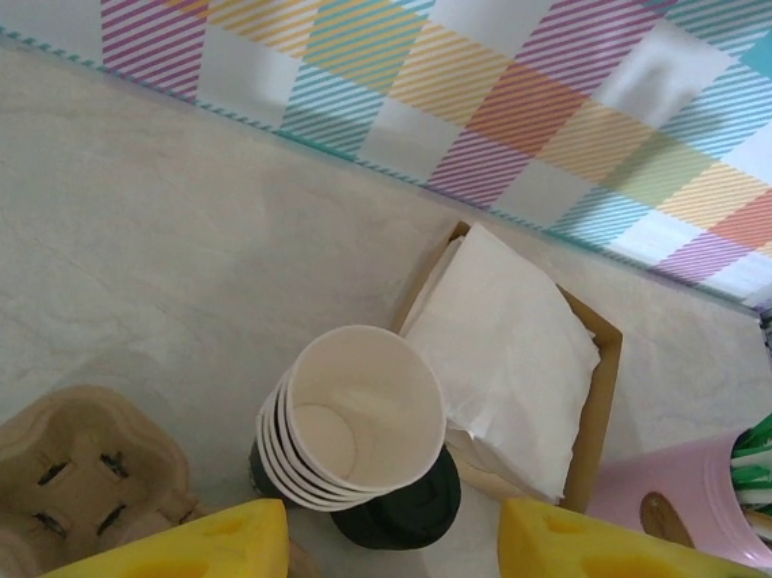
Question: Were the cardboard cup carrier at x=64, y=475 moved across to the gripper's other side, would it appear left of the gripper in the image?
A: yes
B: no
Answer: B

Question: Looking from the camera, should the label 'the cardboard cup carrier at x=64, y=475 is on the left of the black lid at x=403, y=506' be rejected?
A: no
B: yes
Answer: A

